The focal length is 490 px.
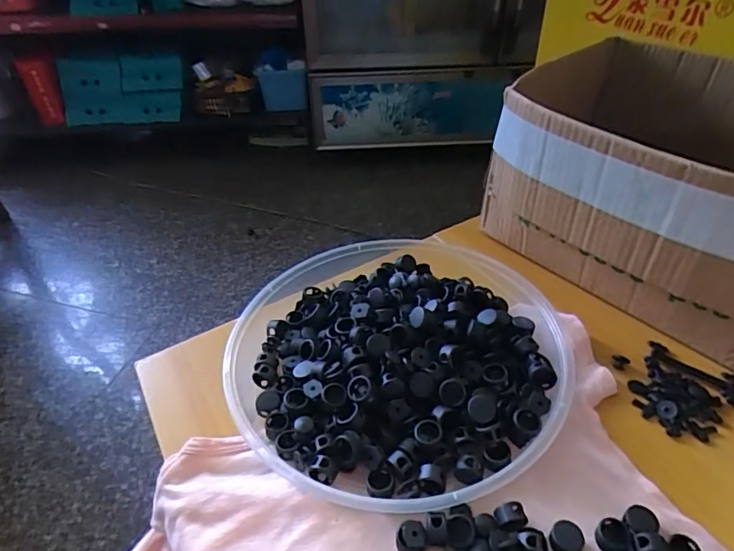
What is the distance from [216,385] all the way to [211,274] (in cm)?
94.8

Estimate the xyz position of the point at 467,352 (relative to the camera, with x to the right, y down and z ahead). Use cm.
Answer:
(7.0, 5.3, 33.9)

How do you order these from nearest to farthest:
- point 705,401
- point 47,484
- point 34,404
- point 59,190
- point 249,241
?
point 705,401, point 47,484, point 34,404, point 249,241, point 59,190

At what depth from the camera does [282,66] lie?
151.1 centimetres

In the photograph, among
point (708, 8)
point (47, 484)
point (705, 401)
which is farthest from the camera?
point (47, 484)

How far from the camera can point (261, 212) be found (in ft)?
4.75

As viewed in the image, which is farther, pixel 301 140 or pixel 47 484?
pixel 301 140

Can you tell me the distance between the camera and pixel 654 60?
1.593ft

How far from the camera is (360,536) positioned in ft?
0.94

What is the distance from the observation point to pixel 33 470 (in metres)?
0.88

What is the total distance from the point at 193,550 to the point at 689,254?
36.3 centimetres

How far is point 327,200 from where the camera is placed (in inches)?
64.79

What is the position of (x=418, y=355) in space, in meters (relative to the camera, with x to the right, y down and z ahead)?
(0.035, 0.054, 0.336)

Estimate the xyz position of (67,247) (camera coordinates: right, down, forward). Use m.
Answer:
(-0.824, -0.077, 1.355)

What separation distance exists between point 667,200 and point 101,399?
3.383ft

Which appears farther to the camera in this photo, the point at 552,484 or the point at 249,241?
the point at 249,241

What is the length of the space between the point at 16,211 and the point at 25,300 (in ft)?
1.25

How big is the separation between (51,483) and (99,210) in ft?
2.88

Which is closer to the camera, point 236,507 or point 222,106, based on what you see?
point 236,507

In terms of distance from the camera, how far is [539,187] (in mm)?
400

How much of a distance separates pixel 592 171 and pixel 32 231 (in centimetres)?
152.8

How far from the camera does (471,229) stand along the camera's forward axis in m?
0.51

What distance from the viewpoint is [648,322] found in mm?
392
